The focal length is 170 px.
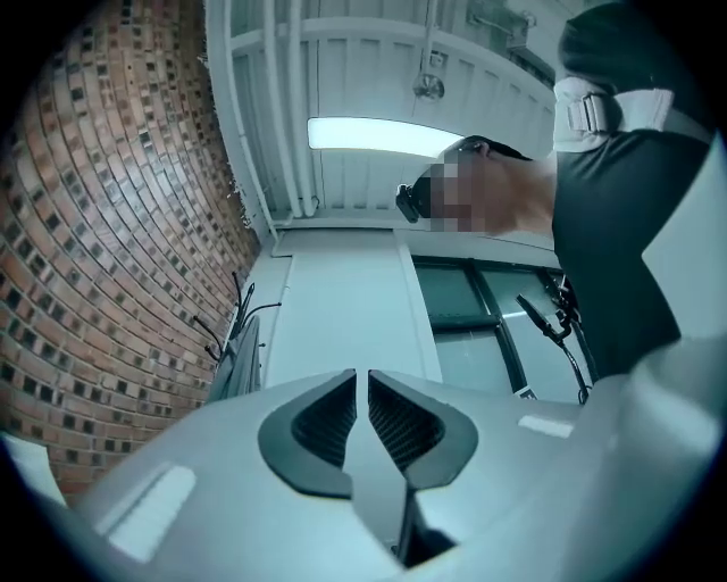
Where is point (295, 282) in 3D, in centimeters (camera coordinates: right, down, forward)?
(-53.1, -4.2, 130.1)

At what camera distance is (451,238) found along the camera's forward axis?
6.166 ft

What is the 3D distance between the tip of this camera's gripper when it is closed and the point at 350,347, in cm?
97.0

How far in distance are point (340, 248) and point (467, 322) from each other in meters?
1.412

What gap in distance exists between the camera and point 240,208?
1102 mm

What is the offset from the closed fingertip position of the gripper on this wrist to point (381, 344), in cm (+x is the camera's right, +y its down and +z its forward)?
(10.7, 30.9, 93.3)

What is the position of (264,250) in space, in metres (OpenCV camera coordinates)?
(-0.965, -0.364, 1.515)

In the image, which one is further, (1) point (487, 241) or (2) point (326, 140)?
(1) point (487, 241)

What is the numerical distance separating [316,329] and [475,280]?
202.4cm

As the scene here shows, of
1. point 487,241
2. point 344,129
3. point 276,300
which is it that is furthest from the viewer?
point 487,241

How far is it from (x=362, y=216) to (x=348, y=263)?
0.579 m

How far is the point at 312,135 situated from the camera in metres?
0.829

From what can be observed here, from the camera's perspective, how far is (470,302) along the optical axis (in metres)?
1.789

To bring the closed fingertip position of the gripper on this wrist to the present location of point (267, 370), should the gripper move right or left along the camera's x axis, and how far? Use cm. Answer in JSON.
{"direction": "left", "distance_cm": 57.1}

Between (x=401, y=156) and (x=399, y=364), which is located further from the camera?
(x=401, y=156)

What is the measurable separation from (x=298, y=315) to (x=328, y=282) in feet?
1.157

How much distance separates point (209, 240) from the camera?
0.822 meters

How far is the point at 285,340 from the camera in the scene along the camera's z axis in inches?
39.84

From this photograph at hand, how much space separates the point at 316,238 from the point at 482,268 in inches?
86.12

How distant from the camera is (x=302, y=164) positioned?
110.8 centimetres

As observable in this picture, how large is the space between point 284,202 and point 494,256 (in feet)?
9.401

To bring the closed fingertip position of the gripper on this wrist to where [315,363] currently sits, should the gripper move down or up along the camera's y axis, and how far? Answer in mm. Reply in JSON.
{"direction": "down", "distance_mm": 395}

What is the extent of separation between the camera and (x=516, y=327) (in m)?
1.528

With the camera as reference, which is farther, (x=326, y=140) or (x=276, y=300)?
(x=276, y=300)

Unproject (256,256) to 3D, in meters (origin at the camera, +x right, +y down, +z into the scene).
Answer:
(-0.987, -0.291, 1.418)

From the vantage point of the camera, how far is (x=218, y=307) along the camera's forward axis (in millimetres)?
925

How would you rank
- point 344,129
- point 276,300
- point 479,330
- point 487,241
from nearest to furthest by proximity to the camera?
point 344,129
point 276,300
point 479,330
point 487,241
